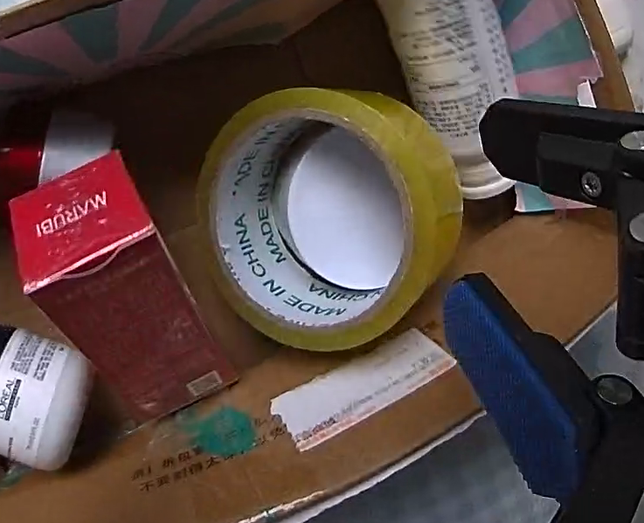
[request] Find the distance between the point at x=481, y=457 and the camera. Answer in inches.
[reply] 11.6 in
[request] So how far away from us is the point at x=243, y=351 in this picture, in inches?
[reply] 9.4 in
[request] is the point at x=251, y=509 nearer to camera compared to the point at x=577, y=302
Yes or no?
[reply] Yes
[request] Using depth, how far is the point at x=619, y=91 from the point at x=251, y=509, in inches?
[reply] 7.9 in
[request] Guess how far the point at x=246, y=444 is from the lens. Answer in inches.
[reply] 7.5 in
